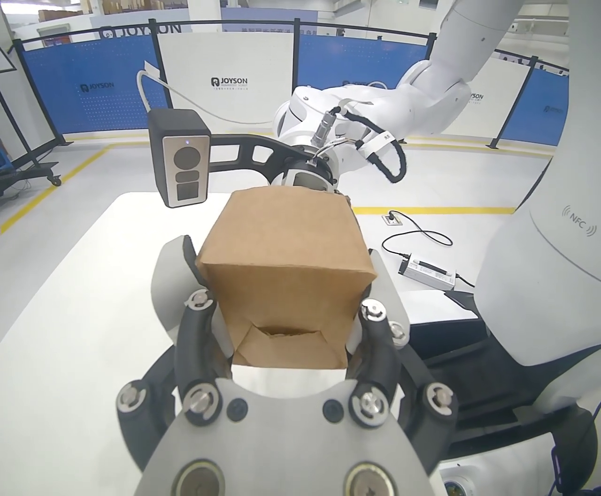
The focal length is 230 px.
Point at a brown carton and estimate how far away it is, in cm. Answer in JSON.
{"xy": [284, 260], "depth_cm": 9.5}
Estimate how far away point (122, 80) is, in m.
2.309
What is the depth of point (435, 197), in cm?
192.7
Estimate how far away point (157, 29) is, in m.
2.042
